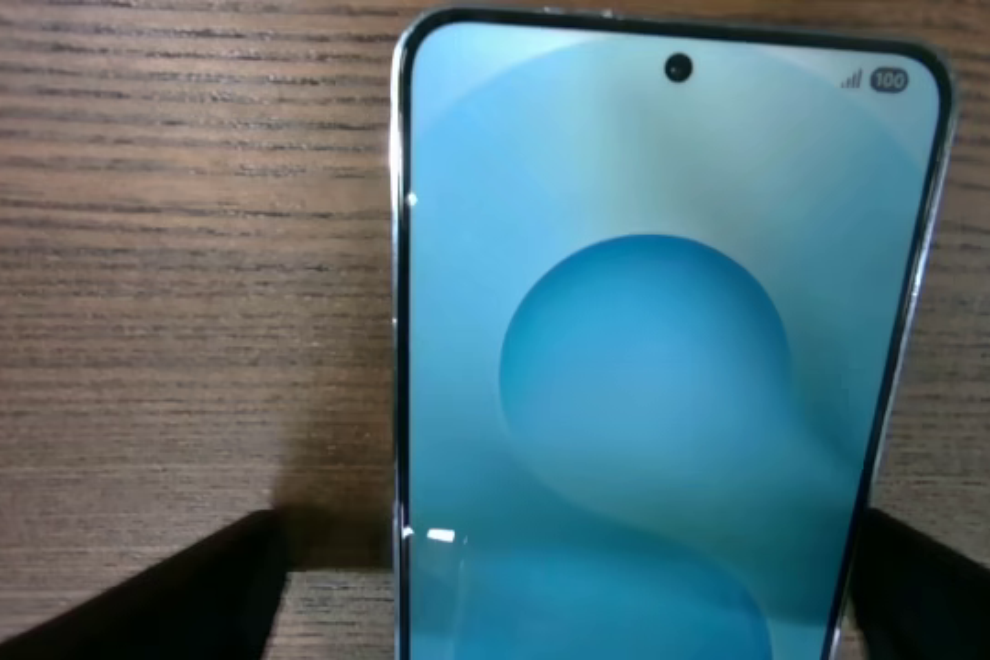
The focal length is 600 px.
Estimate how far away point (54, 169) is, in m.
0.09
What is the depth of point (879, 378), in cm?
8.6
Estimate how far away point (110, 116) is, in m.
0.09
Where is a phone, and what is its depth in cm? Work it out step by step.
Pixel: (666, 176)
Edge pixels: (396, 334), (904, 334)
Apparent size = 904 − 396 = 508 px
True size ≈ 7.3 cm
Distance from the camera = focal length × true size / apparent size = 600 × 7.3 / 508 = 8.6 cm
